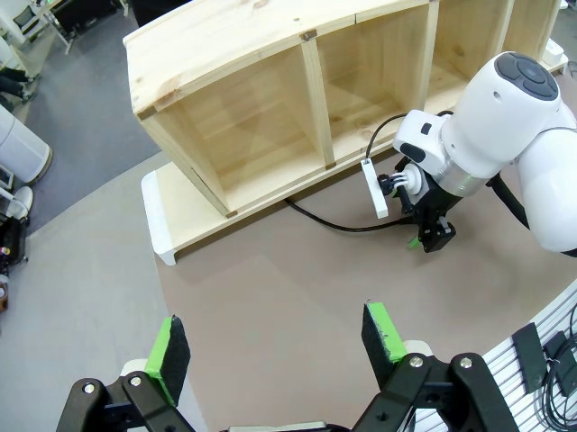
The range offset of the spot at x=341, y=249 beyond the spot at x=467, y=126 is 0.28m.
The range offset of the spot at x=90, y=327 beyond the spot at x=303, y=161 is 0.63m.
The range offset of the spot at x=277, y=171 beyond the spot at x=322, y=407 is 0.11m.
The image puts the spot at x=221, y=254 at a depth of 0.60m.
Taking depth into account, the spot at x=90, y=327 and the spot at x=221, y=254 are 1.03m apart.
